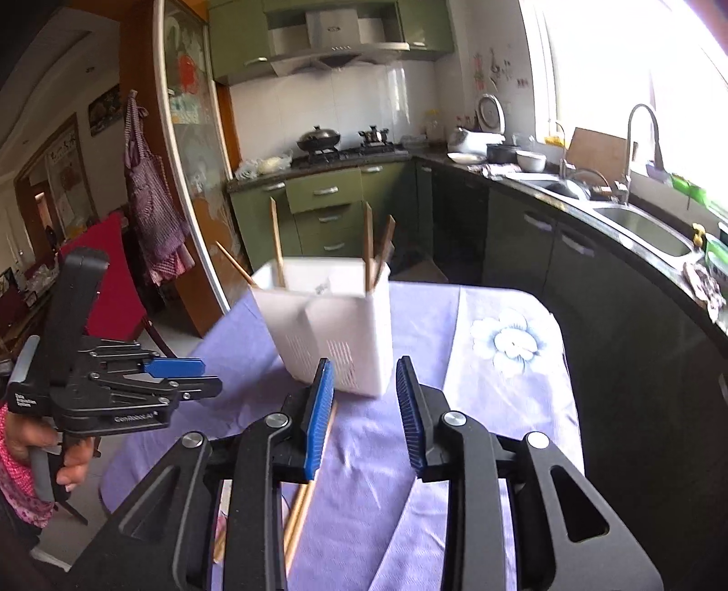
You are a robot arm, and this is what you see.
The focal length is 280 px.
Can you see whether the spot at pixel (382, 180) or the spot at pixel (572, 360) is farther from the camera?
A) the spot at pixel (572, 360) B) the spot at pixel (382, 180)

B) the spot at pixel (382, 180)

Need depth of the spot at pixel (363, 113) from the camera.
A) 1.92 m B) 4.42 m C) 2.91 m

A) 1.92 m

Distance, the spot at pixel (540, 174) to the spot at pixel (363, 113)?
A) 3.22 m B) 1.55 m

B) 1.55 m

